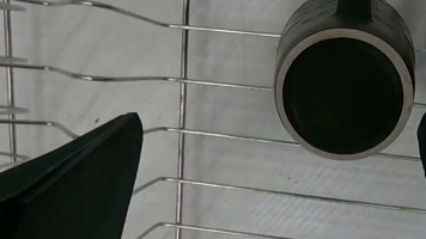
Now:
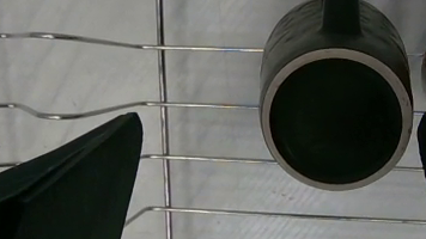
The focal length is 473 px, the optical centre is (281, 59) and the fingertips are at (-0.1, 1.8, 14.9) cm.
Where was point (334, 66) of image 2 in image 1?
[344, 45]
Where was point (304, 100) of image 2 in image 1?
[315, 74]
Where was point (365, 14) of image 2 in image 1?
[377, 5]
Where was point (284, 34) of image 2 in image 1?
[300, 18]
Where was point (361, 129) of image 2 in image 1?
[366, 104]
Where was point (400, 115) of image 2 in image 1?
[401, 92]
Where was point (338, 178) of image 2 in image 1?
[342, 148]
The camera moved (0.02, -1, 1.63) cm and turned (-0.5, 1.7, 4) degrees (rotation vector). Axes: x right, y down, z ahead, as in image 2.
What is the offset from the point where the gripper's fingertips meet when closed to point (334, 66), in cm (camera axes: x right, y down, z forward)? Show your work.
In image 1: (344, 45)
Lens distortion: small
With the camera's turn undone = (344, 45) rotated by (0.5, -1.7, -4) degrees = (329, 37)
Shift in y = 37 - 66 = -29 px
Pixels from centre = 37 - 59 = -22 px
Depth = (focal length × move down - pixels from centre × move ahead) / shift = (473 × (-1) - (-22) × 1.63) / (-29) = (-473 - (-35.86)) / (-29) = -437.14 / (-29) = 15.1 cm
Right of the camera = (x - centre x) × depth / focal length = (334 - 281) × 15.1 / 473 = 1.7 cm
Down from the camera = (y - centre y) × depth / focal length = (66 - 59) × 15.1 / 473 = 0.2 cm
From the fingertips = (right, down, depth) - fingertips = (1.7, 0.2, 15.1) - (-0.1, 1.8, 14.9) = (1.8, -1.6, 0.2) cm
Would closing now pinch that exact spot? maybe
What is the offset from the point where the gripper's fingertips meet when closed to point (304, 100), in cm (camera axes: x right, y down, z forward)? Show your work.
In image 1: (315, 74)
Lens distortion: small
With the camera's turn undone = (315, 74) rotated by (0.5, -1.7, -4) degrees = (302, 68)
Shift in y = 68 - 100 = -32 px
Pixels from centre = 68 - 59 = 9 px
Depth = (focal length × move down - pixels from centre × move ahead) / shift = (473 × (-1) - 9 × 1.63) / (-32) = (-473 - 14.67) / (-32) = -487.67 / (-32) = 15.2 cm
Right of the camera = (x - centre x) × depth / focal length = (304 - 281) × 15.2 / 473 = 0.7 cm
Down from the camera = (y - centre y) × depth / focal length = (100 - 59) × 15.2 / 473 = 1.3 cm
From the fingertips = (right, down, depth) - fingertips = (0.7, 1.3, 15.2) - (-0.1, 1.8, 14.9) = (0.8, -0.5, 0.3) cm
Would closing now pinch that exact spot? maybe
